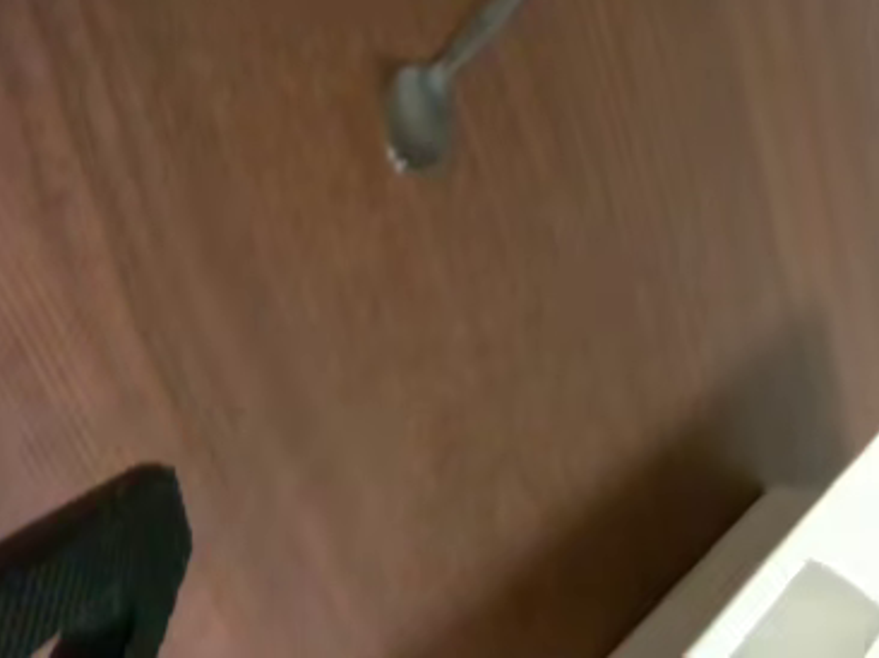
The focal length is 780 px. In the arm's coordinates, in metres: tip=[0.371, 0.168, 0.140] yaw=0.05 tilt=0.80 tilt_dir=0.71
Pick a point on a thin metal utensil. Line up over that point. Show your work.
Thin metal utensil: at (421, 82)
Where the gripper would land: (205, 348)
Error right in the picture ≈ 0.064 m
Error up in the picture ≈ 0.079 m
Picture right, in the arm's axes = (cos(yaw), sin(yaw)) = (cos(0.05), sin(0.05)) = (0.999, 0.050)
Picture up, in the arm's axes = (-sin(yaw), cos(yaw)) = (-0.050, 0.999)
Move = error right · picture right + error up · picture up = 0.064 · (0.999, 0.050) + 0.079 · (-0.050, 0.999) = (0.060, 0.082) m
New position = tip + move = (0.371, 0.168) + (0.060, 0.082) = (0.431, 0.250) m
Distance to move = √(0.060² + 0.082²) = 0.102 m
Lined up already (within 0.02 m)? 0.102 ≥ 0.02, so no
